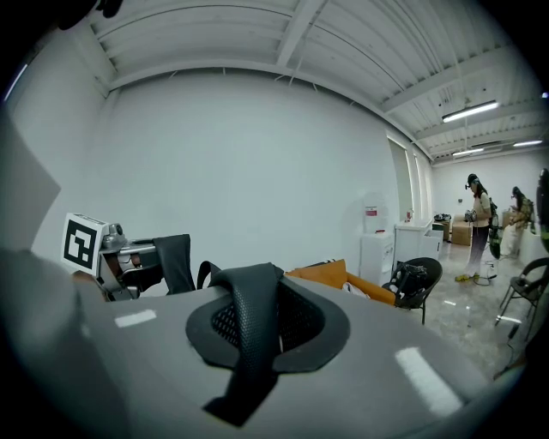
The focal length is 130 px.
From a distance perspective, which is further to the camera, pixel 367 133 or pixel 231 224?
pixel 367 133

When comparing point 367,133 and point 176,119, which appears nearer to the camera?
point 176,119

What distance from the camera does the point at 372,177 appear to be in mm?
1520

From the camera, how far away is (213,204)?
970 mm

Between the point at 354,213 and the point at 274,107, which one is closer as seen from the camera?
the point at 274,107

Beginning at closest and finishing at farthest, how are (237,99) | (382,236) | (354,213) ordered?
(237,99) → (382,236) → (354,213)

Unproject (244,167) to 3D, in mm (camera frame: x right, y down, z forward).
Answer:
(-256, -408, 1040)

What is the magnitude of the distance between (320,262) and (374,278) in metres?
0.742

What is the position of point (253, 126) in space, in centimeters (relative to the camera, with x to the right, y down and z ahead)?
(-19.5, -83.4, 106.0)

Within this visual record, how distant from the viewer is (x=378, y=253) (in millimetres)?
1164

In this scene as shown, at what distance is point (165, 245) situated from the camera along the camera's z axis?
0.514 feet

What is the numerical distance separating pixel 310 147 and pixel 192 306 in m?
1.460

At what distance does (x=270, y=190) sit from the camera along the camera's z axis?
1.103m

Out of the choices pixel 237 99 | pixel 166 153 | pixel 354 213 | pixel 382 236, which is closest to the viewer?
pixel 166 153

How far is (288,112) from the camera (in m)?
1.165

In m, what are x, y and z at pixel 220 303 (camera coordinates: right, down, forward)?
(-0.032, 0.051, 0.064)

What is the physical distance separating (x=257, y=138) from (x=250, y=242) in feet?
3.029

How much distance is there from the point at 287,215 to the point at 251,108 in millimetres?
1115

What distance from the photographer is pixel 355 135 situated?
4.765 feet

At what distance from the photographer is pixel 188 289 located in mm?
172

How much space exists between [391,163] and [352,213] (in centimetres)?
149.6

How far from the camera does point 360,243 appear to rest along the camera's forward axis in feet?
4.657

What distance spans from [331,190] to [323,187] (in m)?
0.105
